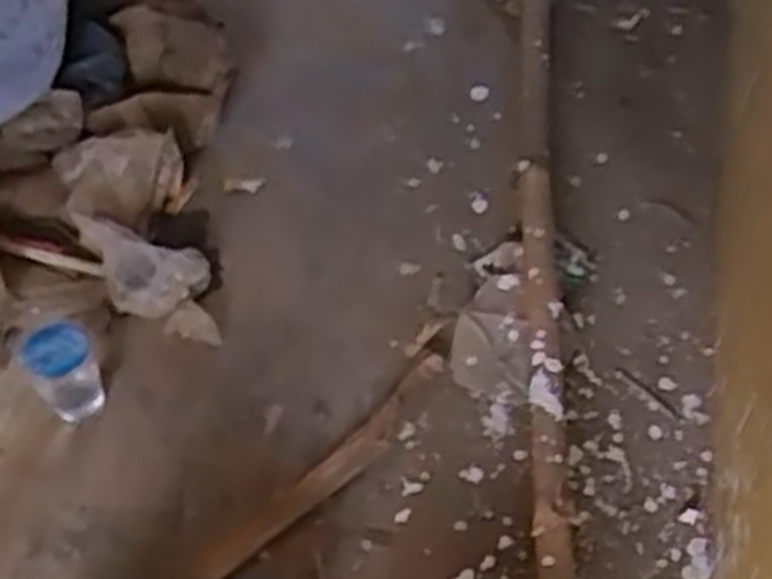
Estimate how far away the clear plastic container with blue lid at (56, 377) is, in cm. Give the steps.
Edges: (43, 324), (87, 417)
Physical span ≈ 9.6 cm
Span in pixels = √((87 - 43)² + (417 - 324)²) = 103 px
Focal length ≈ 1080 px
Depth = focal length · physical span / span in pixels = 1080 · 9.6 / 103 = 100.7 cm
